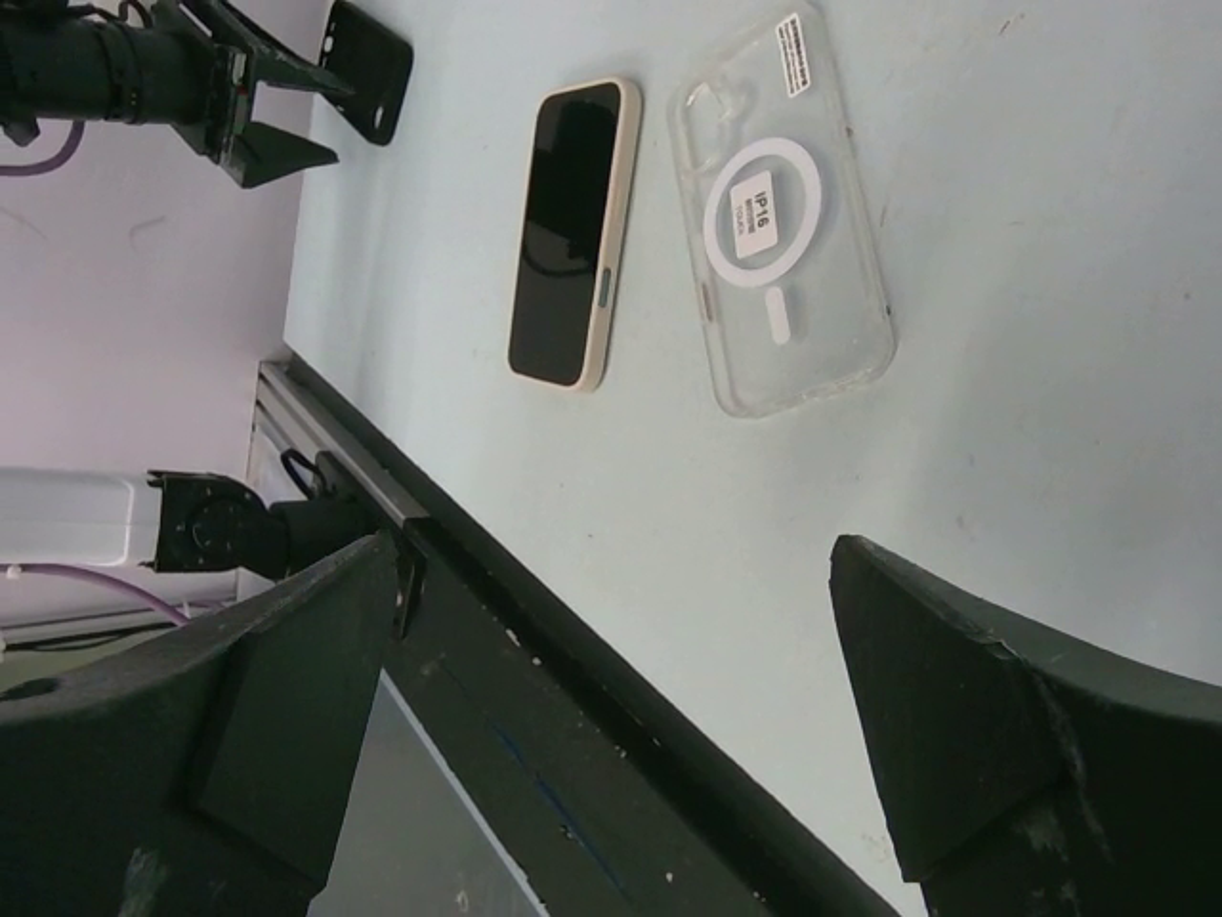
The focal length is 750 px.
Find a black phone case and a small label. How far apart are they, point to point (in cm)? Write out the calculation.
Black phone case: pixel (367, 56), depth ≈ 56.2 cm
Small label: pixel (753, 201), depth ≈ 29.1 cm
Offset across the image ≈ 32.0 cm
Depth offset = 56.2 − 29.1 = 27.1 cm
Straight-line distance = √(offset across the image² + depth offset²) = √(32.0² + 27.1²) = 41.9 cm
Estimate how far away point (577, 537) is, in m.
0.390
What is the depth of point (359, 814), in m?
0.603
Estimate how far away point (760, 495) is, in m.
0.300
